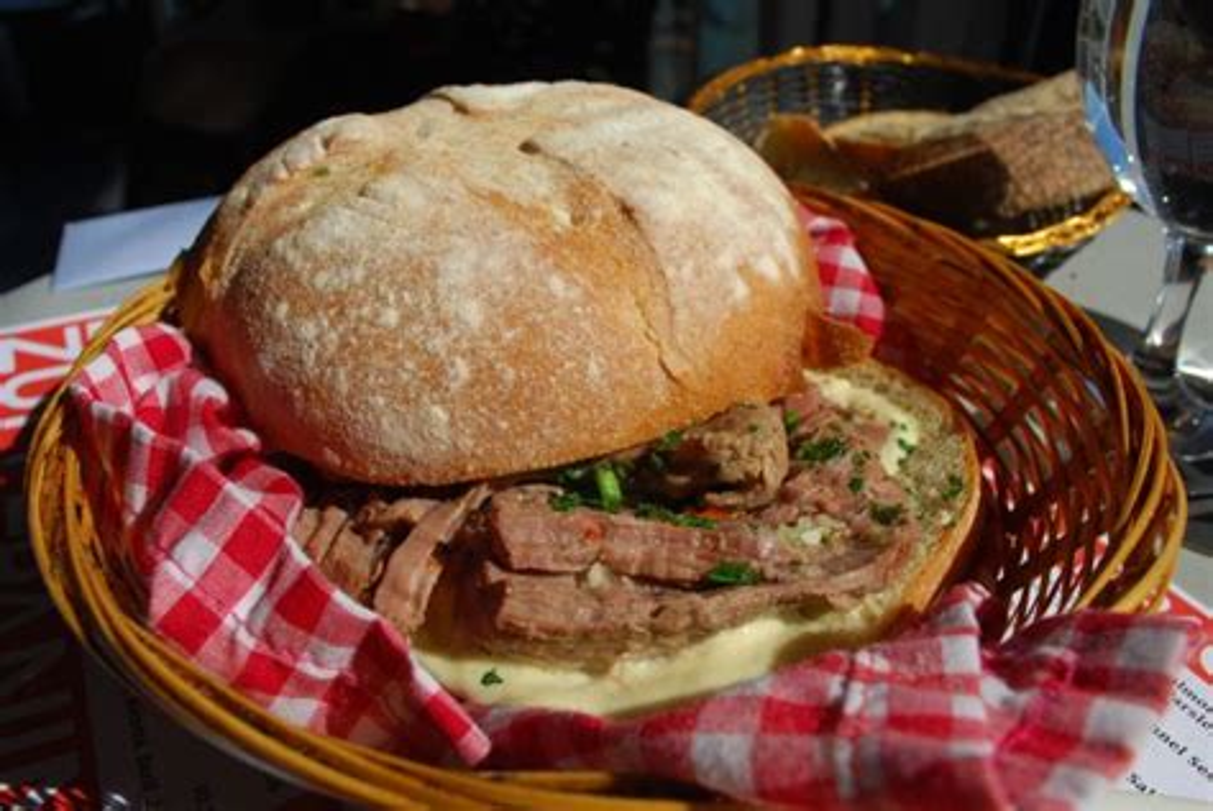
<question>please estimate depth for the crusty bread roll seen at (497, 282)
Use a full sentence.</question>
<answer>Measured from the camera, the crusty bread roll seen at (497, 282) is 35.9 cm away.</answer>
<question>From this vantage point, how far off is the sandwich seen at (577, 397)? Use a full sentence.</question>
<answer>Relative to the camera, the sandwich seen at (577, 397) sits at a depth of 35.6 cm.</answer>
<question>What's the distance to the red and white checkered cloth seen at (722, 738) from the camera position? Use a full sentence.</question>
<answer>The photo places the red and white checkered cloth seen at (722, 738) at a depth of 29.9 cm.</answer>
